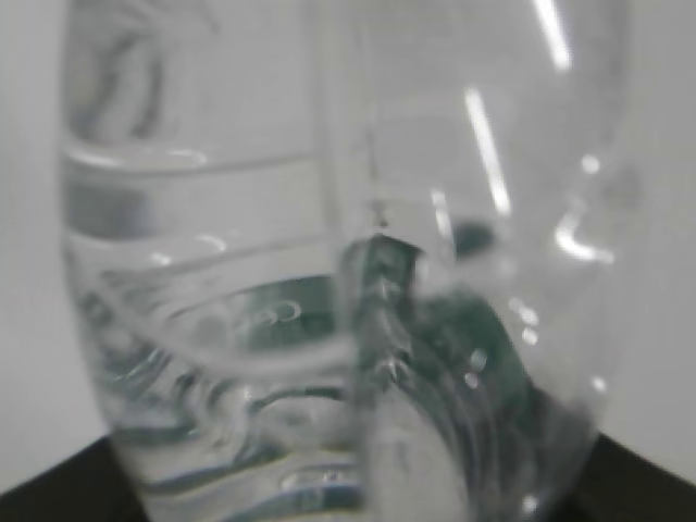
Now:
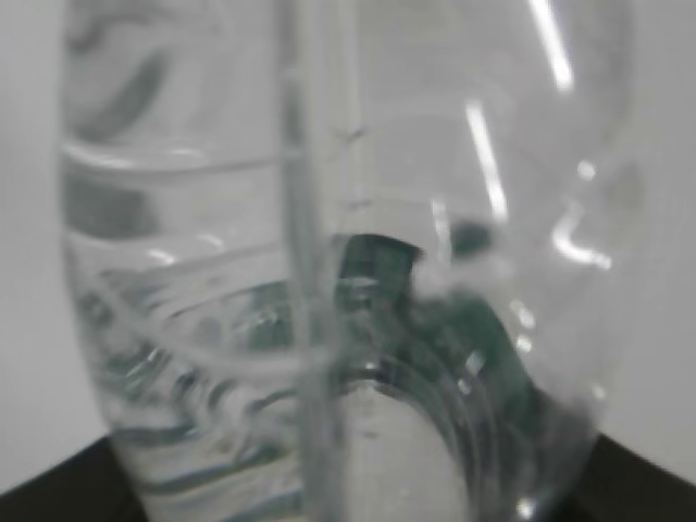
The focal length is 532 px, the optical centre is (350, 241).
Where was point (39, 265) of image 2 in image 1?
[51, 274]
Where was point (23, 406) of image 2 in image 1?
[40, 413]
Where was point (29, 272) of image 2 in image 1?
[42, 280]
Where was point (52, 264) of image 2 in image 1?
[64, 272]
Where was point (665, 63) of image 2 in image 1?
[671, 46]
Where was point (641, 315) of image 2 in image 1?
[655, 303]
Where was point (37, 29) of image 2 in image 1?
[40, 40]
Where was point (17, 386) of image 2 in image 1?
[34, 394]
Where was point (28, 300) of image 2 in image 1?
[42, 308]
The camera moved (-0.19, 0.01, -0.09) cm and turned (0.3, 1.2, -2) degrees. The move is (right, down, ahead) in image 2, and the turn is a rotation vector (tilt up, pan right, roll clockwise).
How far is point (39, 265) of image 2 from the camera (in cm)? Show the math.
In image 1: (51, 274)
Lens distortion: small
Without the rotation = (51, 274) rotated by (-0.3, -1.2, 2) degrees = (35, 266)
Shift in x = 35 - 39 = -4 px, too small to triangulate
Depth ≈ 30.3 cm
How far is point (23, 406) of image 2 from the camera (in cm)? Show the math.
In image 1: (40, 413)
Lens distortion: small
Without the rotation = (40, 413) rotated by (-0.3, -1.2, 2) degrees = (18, 407)
Shift in x = 18 - 23 = -5 px, too small to triangulate
Depth ≈ 28.4 cm
